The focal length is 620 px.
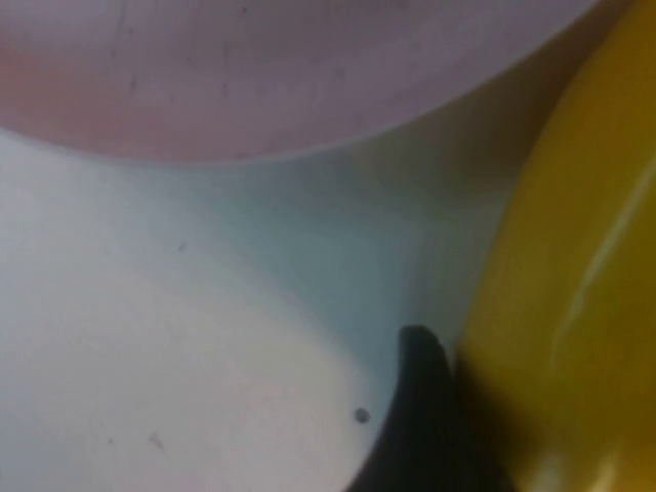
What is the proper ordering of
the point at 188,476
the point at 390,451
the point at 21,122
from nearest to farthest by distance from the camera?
the point at 390,451 < the point at 21,122 < the point at 188,476

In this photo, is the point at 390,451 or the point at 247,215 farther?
the point at 247,215

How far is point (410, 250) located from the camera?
137mm

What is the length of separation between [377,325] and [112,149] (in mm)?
69

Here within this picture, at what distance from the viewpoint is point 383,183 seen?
5.22 inches

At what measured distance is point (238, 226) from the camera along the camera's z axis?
13.9 centimetres

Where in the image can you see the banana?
(574, 288)

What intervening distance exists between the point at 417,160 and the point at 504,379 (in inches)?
1.98

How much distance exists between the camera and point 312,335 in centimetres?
14.2

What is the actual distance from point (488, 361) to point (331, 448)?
58 millimetres

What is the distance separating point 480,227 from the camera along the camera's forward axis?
5.21 inches

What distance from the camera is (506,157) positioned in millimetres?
129

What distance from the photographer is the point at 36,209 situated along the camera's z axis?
0.471 feet

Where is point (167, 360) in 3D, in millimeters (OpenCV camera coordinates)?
(-37, 24, 147)

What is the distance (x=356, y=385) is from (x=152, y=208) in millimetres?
62

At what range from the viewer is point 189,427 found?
0.494ft

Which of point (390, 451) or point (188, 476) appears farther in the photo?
point (188, 476)

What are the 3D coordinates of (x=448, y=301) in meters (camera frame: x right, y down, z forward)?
(0.027, 0.009, 0.136)
